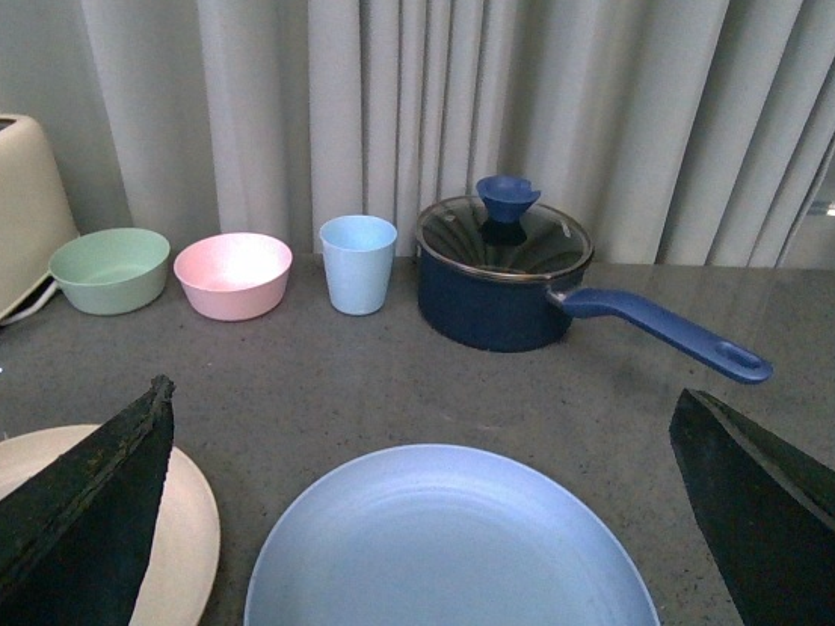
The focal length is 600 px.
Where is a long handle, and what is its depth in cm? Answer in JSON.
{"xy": [728, 358], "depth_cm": 40.9}
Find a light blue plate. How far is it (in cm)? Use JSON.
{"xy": [417, 534], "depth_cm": 38.6}
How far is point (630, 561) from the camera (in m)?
0.347
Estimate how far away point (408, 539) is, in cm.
38.3
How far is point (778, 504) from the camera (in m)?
0.078
